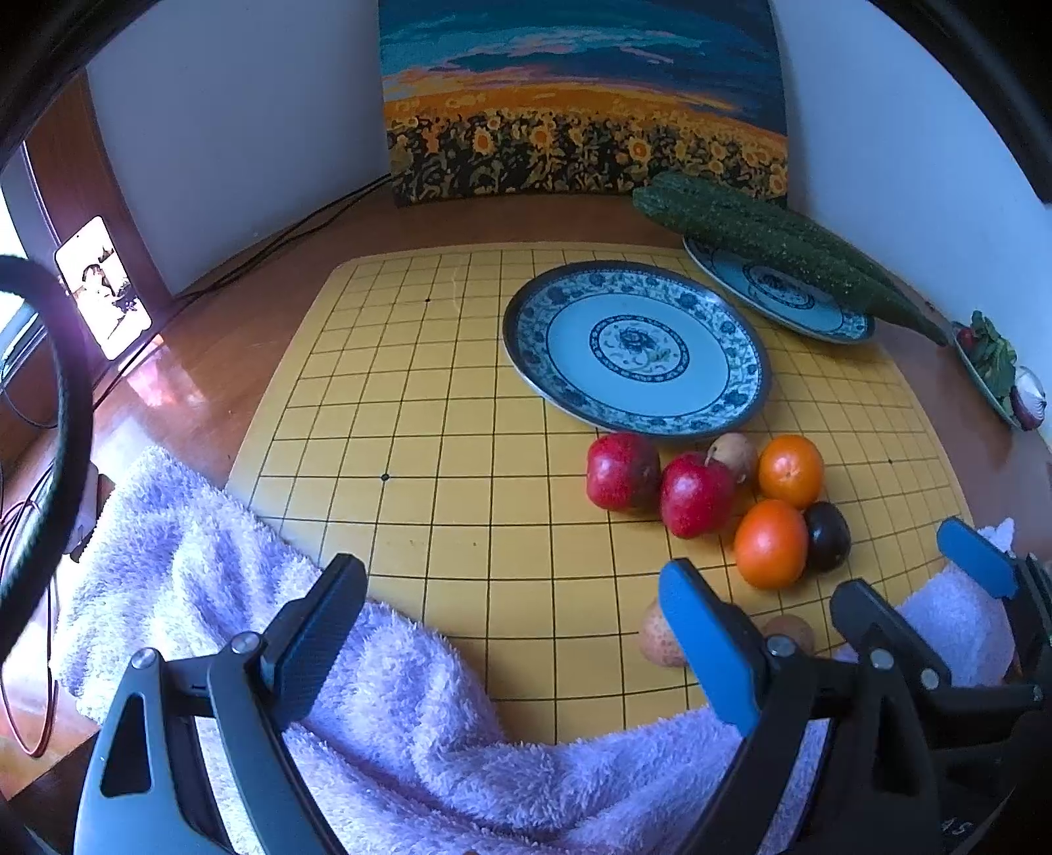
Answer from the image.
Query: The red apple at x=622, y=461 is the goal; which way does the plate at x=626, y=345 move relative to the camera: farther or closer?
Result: closer
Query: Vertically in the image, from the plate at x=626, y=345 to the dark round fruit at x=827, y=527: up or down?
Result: down
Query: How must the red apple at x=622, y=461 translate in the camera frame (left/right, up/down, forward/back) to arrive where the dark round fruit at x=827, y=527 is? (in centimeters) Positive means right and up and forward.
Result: [8.5, -2.6, -1.8]
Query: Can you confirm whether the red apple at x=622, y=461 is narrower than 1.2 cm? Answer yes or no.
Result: no
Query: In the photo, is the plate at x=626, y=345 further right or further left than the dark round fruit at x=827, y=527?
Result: left
